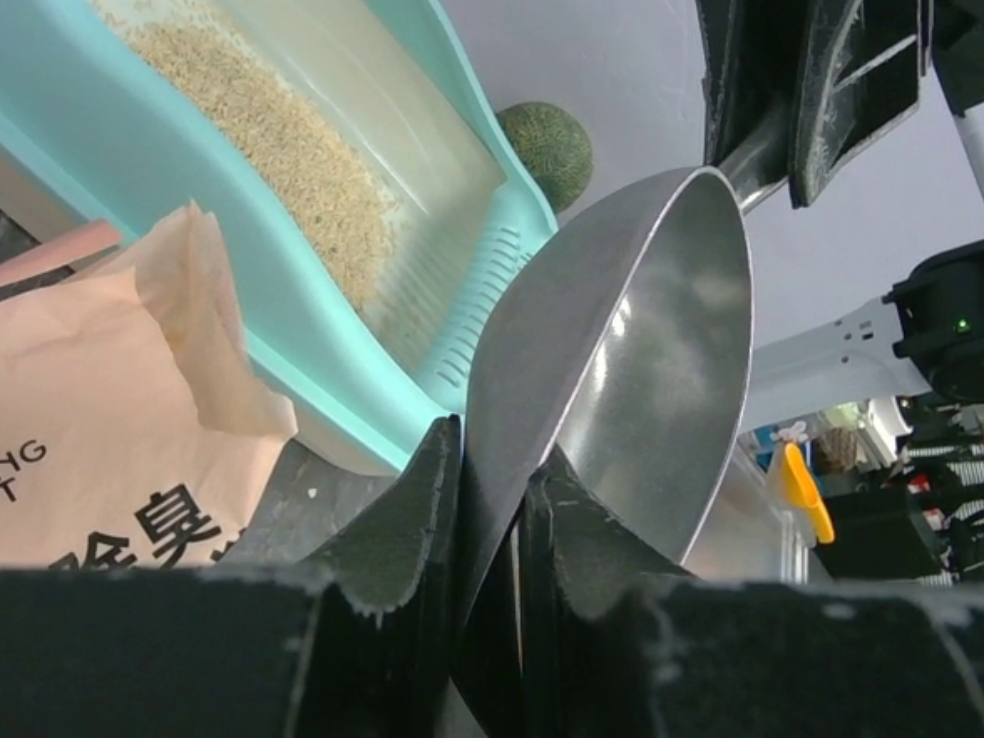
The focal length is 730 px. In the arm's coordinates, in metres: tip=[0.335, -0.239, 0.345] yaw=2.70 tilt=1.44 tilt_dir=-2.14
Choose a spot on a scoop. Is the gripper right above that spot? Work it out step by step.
Scoop: pixel (620, 402)
Going straight down, the gripper lands at: (186, 546)
Offset right in the image ≈ 0.056 m
Offset up in the image ≈ 0.025 m
Image right, in the arm's axes = (cos(yaw), sin(yaw)) = (cos(2.70), sin(2.70)) = (-0.904, 0.427)
Image up, in the arm's axes = (-sin(yaw), cos(yaw)) = (-0.427, -0.904)
Move = offset right × image right + offset up × image up = 0.056 × (-0.904, 0.427) + 0.025 × (-0.427, -0.904) = (-0.061, 0.001) m
Goal = tip + move = (0.335, -0.239) + (-0.061, 0.001) = (0.274, -0.238) m
Length of the move = √((-0.061)² + 0.001²) = 0.061 m
Lined up (within 0.02 m)? 0.061 ≥ 0.02, so no
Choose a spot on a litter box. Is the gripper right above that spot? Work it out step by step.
Litter box: pixel (12, 77)
Going straight down, the gripper lands at: (186, 546)
Offset right in the image ≈ -0.095 m
Offset up in the image ≈ 0.208 m
Image right, in the arm's axes = (cos(yaw), sin(yaw)) = (cos(2.70), sin(2.70)) = (-0.904, 0.427)
Image up, in the arm's axes = (-sin(yaw), cos(yaw)) = (-0.427, -0.904)
Move = offset right × image right + offset up × image up = -0.095 × (-0.904, 0.427) + 0.208 × (-0.427, -0.904) = (-0.003, -0.229) m
Goal = tip + move = (0.335, -0.239) + (-0.003, -0.229) = (0.332, -0.468) m
Length of the move = √((-0.003)² + (-0.229)²) = 0.229 m
Lined up (within 0.02 m)? 0.229 ≥ 0.02, so no
